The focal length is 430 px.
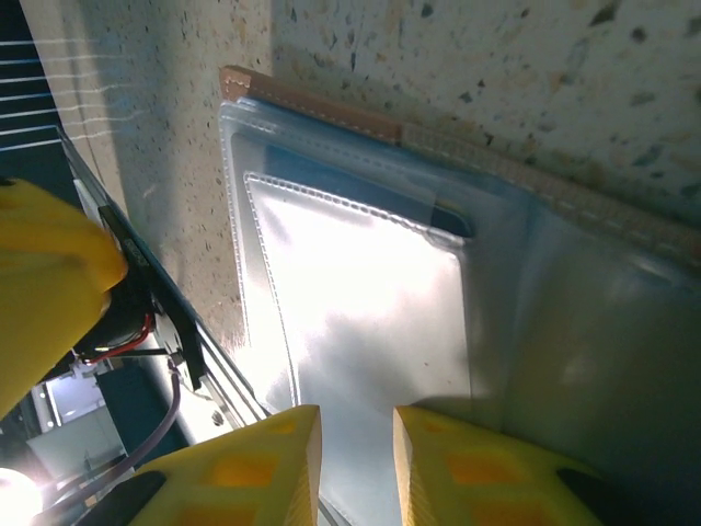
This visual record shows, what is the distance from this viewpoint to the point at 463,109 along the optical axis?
6.4 centimetres

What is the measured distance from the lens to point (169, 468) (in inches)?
2.53

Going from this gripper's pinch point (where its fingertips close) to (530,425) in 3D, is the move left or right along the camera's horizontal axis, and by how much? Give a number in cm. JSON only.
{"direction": "right", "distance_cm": 2.8}

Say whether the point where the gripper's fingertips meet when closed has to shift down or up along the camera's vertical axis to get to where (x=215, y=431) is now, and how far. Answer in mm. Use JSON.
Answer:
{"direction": "down", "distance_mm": 99}

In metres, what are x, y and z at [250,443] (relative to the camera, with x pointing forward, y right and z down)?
(0.072, -0.017, 0.030)

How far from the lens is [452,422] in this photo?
0.260 ft

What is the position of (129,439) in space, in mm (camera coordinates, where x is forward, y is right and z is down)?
(584, -306, 237)

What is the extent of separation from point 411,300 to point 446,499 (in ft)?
0.104

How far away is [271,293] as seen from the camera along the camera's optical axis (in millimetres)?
115

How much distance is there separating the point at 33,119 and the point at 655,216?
0.627 metres

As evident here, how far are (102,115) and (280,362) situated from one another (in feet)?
0.804

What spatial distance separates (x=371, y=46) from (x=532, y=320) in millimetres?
53

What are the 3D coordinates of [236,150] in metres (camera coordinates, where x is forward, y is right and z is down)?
(0.098, -0.026, -0.027)

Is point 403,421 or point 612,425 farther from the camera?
point 403,421

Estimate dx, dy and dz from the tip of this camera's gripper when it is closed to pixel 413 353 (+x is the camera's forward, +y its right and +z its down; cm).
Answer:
(-1.2, 1.0, -1.8)

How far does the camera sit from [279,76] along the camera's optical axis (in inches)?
3.94

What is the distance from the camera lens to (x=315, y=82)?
0.297 ft

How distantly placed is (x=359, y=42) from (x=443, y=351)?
0.187ft

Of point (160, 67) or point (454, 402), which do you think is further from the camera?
point (160, 67)

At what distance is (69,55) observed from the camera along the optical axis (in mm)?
299

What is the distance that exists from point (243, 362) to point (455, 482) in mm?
167

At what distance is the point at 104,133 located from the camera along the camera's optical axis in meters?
0.295

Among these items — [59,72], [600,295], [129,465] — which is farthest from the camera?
[59,72]

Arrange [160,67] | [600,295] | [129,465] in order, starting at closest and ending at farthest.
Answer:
[600,295]
[160,67]
[129,465]

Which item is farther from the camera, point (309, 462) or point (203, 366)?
point (203, 366)

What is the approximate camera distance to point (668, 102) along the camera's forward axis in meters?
0.045

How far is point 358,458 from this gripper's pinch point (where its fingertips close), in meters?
0.025
